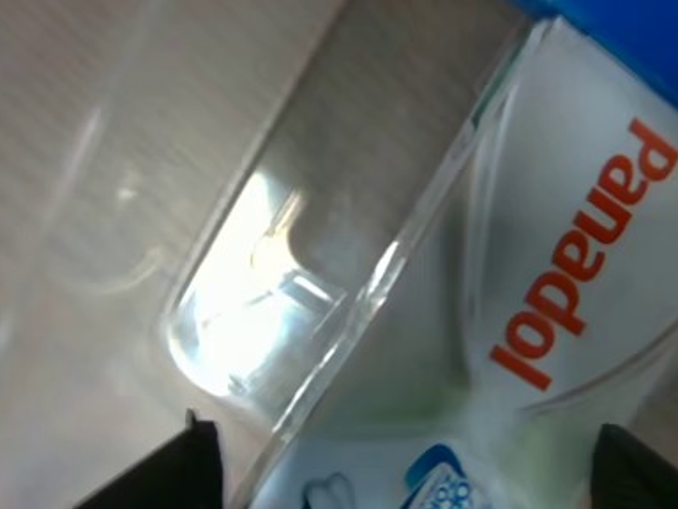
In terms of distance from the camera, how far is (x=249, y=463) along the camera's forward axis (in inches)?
6.43

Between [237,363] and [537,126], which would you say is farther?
[237,363]

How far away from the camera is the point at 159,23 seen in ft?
0.426

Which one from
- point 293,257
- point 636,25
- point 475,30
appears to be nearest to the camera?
point 636,25

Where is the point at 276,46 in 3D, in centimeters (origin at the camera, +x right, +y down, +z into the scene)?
(-1.3, -4.5, 12.7)

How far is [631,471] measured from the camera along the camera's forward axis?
0.247ft

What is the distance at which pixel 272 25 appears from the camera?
4.95 inches

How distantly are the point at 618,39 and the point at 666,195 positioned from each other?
0.026 m

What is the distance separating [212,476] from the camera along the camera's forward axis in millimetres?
94

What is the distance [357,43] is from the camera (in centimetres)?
12.4

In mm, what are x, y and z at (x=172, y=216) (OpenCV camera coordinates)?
(-40, -9, 144)

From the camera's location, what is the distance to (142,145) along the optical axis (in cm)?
13.9

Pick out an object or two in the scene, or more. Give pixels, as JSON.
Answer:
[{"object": "white box", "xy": [606, 280]}]

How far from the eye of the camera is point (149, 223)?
0.145m

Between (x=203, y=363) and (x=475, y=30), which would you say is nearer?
(x=475, y=30)

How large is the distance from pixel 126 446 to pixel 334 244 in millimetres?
86

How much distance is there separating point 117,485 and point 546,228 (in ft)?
0.239

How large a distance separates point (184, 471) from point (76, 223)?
0.283 feet
